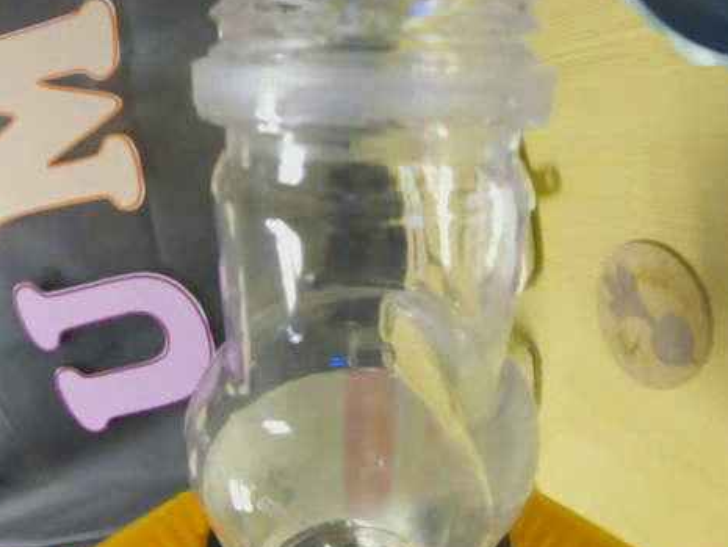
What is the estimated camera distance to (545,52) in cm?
27.6

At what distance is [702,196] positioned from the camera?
0.642 feet

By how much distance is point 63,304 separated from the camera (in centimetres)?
66.9

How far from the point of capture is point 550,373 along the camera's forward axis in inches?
13.88

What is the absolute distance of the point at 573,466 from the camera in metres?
0.34

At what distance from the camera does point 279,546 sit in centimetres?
7.9

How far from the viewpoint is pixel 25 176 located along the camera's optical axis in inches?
24.07

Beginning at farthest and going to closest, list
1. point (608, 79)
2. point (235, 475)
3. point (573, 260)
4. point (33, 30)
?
1. point (33, 30)
2. point (573, 260)
3. point (608, 79)
4. point (235, 475)

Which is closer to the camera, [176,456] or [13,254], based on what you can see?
[13,254]

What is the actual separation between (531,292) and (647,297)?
0.410ft

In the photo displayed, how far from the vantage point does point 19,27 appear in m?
0.54

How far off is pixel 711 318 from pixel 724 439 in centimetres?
7.3

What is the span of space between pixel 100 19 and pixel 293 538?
0.76 meters

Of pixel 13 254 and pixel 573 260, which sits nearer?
pixel 573 260

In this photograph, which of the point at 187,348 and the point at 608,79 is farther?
the point at 187,348

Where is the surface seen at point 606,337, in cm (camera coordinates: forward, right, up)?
(28.3, 14.6, -4.4)

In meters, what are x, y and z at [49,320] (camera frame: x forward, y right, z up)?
(0.670, -0.475, -0.081)

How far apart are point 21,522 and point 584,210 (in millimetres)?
1181

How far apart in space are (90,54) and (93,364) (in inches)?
20.88

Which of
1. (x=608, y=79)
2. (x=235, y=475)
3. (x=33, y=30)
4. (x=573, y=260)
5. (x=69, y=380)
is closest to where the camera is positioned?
(x=235, y=475)

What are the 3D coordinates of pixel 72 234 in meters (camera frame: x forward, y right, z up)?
(0.654, -0.419, 0.065)

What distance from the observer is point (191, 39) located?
1.998ft

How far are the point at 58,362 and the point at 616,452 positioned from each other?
76.5 cm
